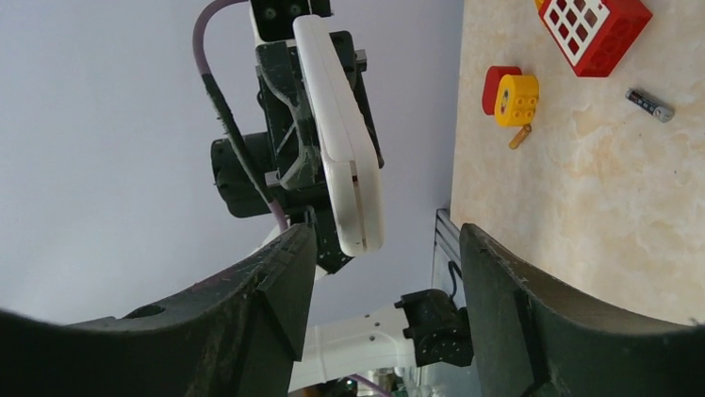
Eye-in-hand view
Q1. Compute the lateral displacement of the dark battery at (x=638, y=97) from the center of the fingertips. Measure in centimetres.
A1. 19.9 to the right

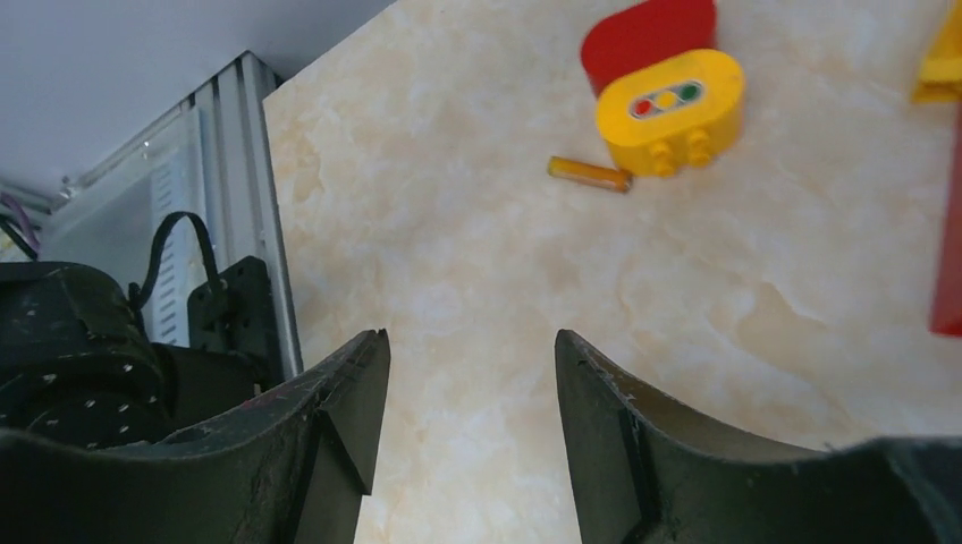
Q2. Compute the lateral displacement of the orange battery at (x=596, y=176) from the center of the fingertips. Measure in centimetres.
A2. 6.2 to the right

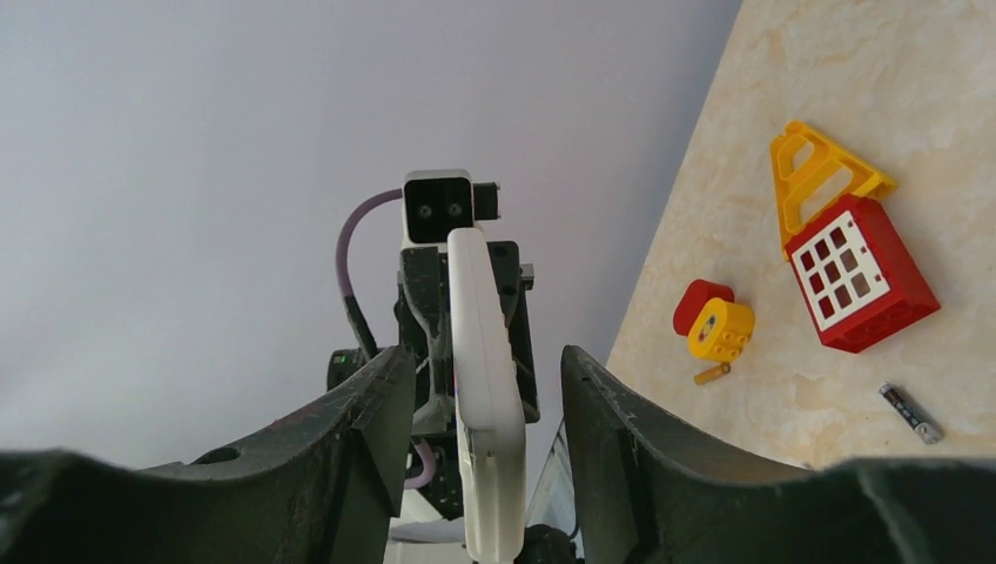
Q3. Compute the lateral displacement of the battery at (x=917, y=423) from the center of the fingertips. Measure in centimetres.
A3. 26.3 to the right

